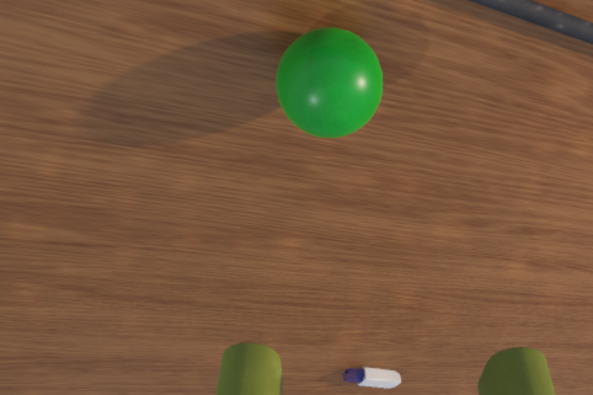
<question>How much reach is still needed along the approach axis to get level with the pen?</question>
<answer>About 16.2 cm</answer>
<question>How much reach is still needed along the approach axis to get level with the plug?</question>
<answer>About 16.1 cm</answer>
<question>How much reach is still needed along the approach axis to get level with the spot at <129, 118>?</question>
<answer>About 13.7 cm</answer>
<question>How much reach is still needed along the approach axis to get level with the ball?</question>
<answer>About 11.3 cm</answer>
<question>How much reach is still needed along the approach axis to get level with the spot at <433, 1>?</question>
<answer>About 15.9 cm</answer>
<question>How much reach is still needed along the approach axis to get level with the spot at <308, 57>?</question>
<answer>About 12.1 cm</answer>
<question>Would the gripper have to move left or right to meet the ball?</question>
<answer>Left</answer>
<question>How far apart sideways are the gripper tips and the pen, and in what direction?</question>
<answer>Right by 8.5 cm</answer>
